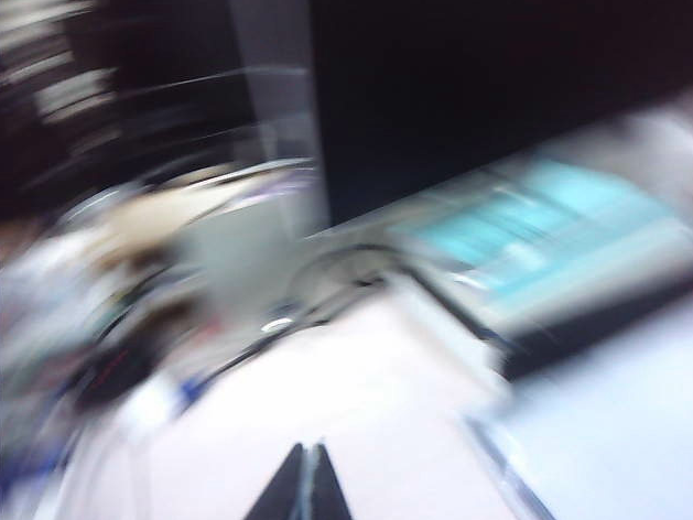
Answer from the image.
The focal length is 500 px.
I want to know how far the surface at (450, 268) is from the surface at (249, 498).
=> Looks like 0.271 m.
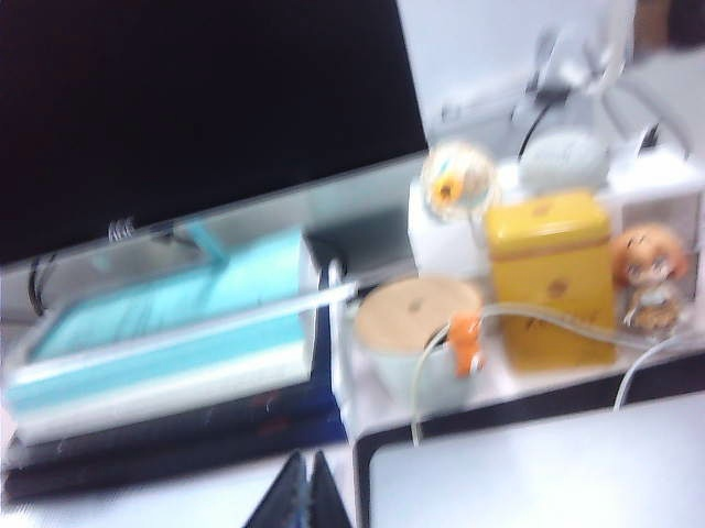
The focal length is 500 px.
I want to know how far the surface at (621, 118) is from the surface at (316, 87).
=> Looks like 0.375 m.
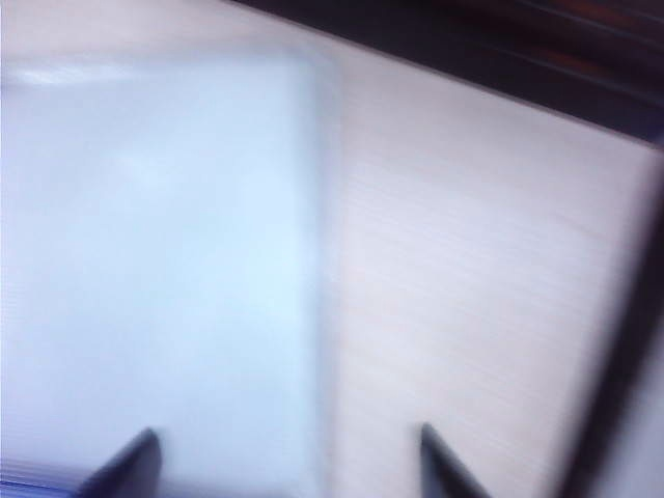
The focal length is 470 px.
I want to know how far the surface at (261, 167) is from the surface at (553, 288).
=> Looks like 0.157 m.
